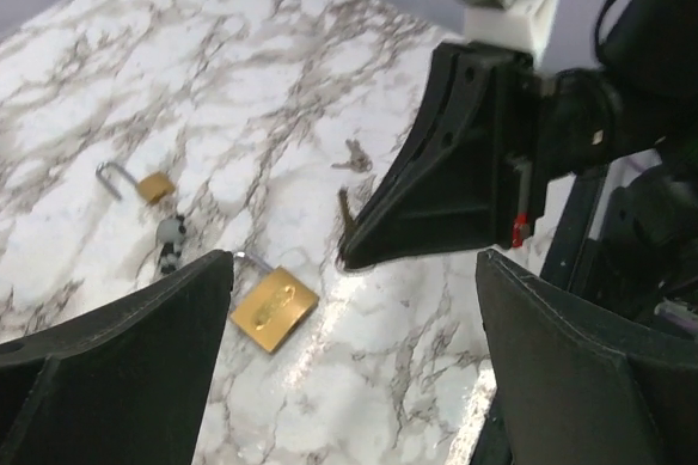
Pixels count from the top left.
In a left-right flipped copy of this picture, which side would the brass padlock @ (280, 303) be on relative to the panda charm, left or right? left
Sweeping your eyes left to right across the picture, which one do you see second, the panda charm or the brass padlock? the brass padlock
